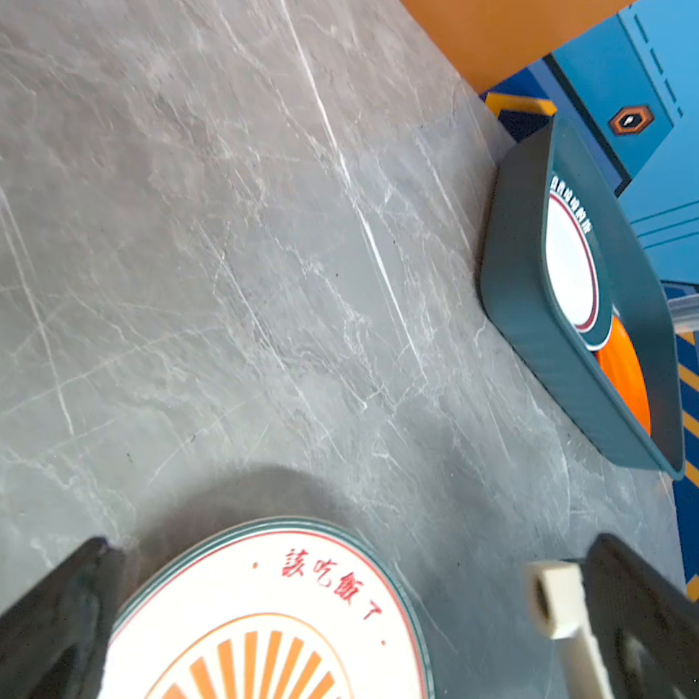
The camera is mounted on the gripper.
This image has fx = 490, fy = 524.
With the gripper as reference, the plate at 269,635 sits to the left.
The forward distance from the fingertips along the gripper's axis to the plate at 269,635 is 2.7 inches.
